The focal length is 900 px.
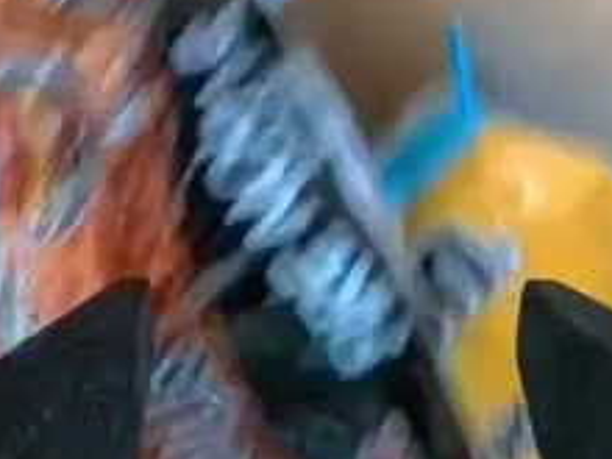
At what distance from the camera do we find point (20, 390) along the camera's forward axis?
0.075 meters

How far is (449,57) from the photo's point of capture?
0.137 metres

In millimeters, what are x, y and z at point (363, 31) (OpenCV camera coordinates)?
(9, -31, 140)

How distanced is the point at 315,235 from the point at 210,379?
0.082 ft

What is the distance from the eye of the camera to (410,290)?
12.8 cm

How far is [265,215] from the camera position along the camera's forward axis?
124 mm

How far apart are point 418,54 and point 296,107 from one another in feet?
0.089

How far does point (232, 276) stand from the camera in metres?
0.127

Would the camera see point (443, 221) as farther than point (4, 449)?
Yes

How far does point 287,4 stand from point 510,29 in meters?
0.035

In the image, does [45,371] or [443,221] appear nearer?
[45,371]

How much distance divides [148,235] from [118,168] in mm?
10

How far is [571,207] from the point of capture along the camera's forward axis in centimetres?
12.5

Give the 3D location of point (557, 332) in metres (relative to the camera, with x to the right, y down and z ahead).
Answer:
(0.026, 0.011, 0.097)

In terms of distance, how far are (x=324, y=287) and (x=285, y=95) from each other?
2.7 cm

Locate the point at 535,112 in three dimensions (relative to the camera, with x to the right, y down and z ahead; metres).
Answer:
(0.034, -0.018, 0.136)

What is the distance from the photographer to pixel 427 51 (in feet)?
0.451

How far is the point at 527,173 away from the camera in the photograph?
0.414 ft

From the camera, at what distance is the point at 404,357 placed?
12.9cm
